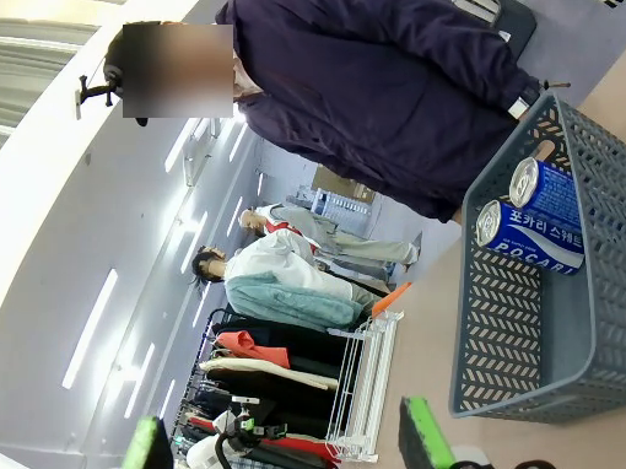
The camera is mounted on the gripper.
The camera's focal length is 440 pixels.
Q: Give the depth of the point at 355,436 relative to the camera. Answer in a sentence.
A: Seen from the camera, the point at 355,436 lies at a depth of 107.3 cm.
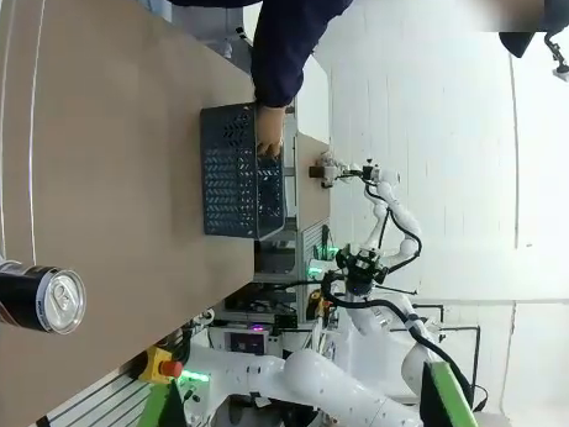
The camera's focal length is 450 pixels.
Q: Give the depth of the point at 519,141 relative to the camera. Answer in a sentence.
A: Seen from the camera, the point at 519,141 lies at a depth of 437.2 cm.
